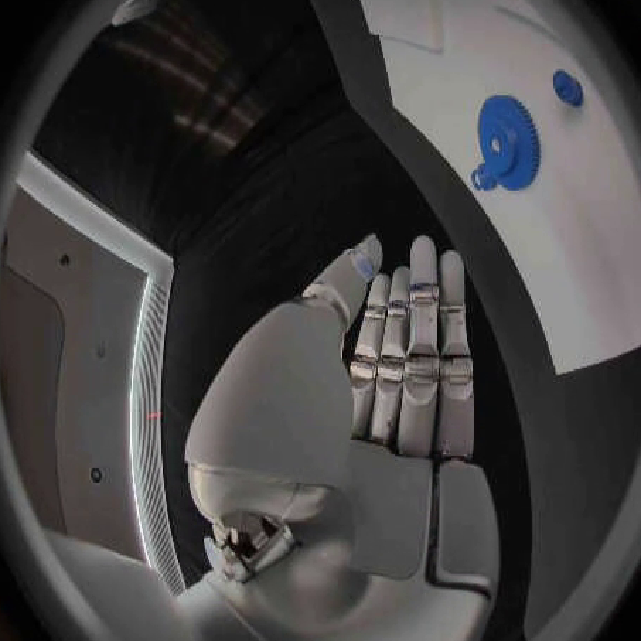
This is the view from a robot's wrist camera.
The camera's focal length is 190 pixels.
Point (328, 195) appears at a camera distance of eighty-two centimetres.
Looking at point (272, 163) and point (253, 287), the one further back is point (272, 163).
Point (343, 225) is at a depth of seventy-six centimetres.
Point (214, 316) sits one hundred one centimetres from the camera.
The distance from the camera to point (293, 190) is ninety-three centimetres.
